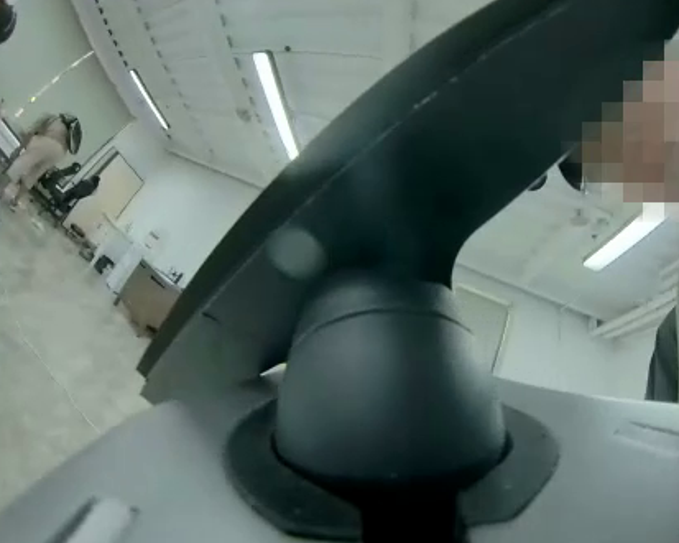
> Depth to the surface at x=397, y=10, please. Answer in cm.
104 cm.
> Looking at this photo, what's the depth of the surface at x=595, y=318 in cm?
234 cm.
> Tell which is farther away: the surface at x=525, y=315 or the surface at x=586, y=285.
The surface at x=525, y=315.
> Depth reading at the surface at x=518, y=348 in cm?
252 cm.
> Tell me if the surface at x=591, y=300 is nearer to the camera than 400 cm. Return a boolean.
True
> depth from camera for the surface at x=591, y=301
Answer in cm.
218 cm.
> Any idea how far the surface at x=525, y=315 is from the surface at x=397, y=10 in cm?
345 cm.
